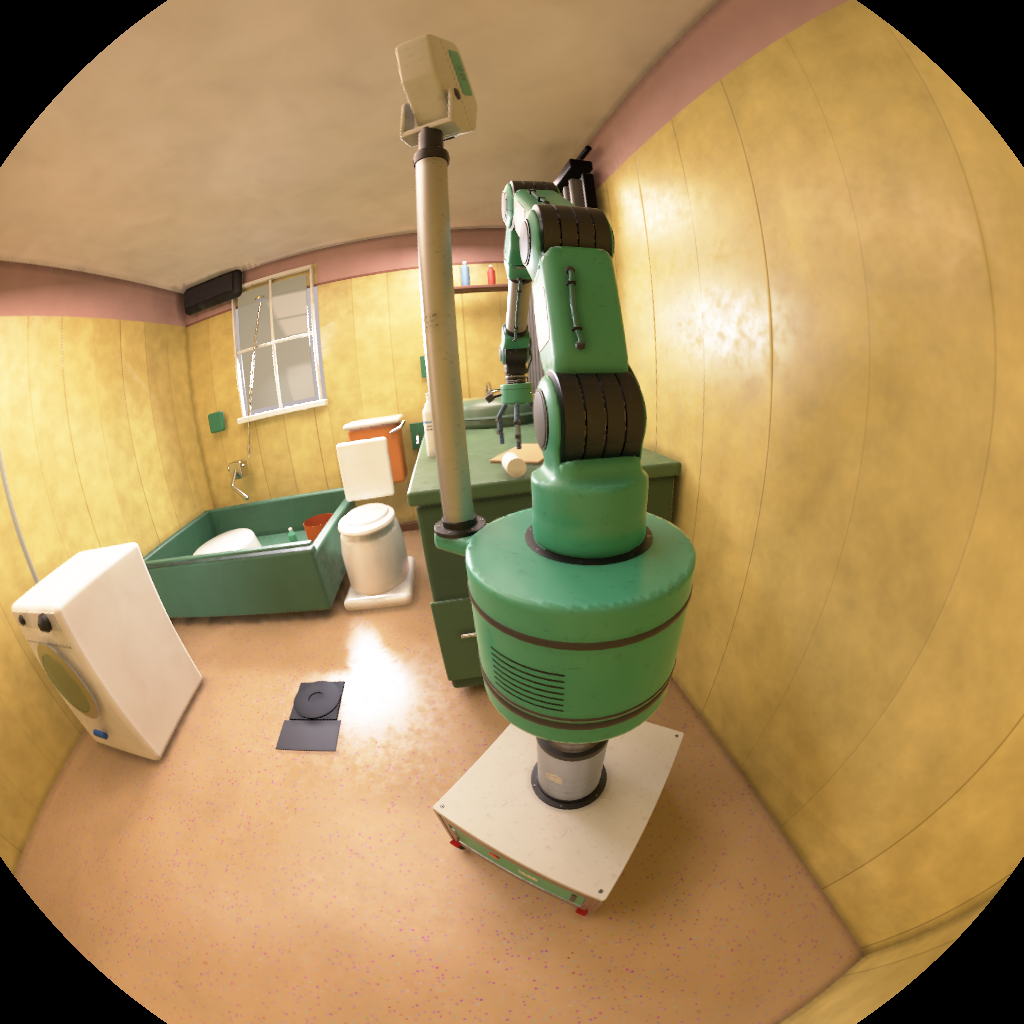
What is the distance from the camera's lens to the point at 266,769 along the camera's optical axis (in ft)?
3.292

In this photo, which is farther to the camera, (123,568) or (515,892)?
(123,568)

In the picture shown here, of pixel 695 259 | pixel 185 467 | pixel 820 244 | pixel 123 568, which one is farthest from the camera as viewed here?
pixel 185 467

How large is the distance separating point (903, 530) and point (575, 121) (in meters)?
2.034

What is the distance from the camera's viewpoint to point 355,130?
0.935 m

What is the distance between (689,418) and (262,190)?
8.089 ft

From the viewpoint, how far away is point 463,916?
58.6 cm

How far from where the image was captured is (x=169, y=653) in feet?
3.877

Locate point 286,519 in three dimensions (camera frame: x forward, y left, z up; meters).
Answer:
(2.757, 1.911, -0.064)

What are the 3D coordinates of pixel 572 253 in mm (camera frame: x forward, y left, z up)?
(408, -81, 344)

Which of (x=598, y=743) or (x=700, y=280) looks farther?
(x=700, y=280)

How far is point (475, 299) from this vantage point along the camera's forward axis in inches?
105.43

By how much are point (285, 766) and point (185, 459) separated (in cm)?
275.5

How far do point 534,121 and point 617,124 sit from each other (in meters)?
0.393

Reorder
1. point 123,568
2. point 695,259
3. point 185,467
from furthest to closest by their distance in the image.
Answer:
point 185,467, point 123,568, point 695,259

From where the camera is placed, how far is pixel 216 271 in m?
1.917

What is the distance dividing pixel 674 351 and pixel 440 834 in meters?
1.832

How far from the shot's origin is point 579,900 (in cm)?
53.3

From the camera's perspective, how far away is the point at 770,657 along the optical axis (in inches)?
33.80

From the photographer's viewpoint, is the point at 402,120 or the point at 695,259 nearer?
the point at 402,120

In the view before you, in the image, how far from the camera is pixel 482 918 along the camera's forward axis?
582 mm

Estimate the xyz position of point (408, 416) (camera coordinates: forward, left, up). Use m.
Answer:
(2.915, 0.852, 0.786)

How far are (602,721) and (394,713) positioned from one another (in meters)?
1.241
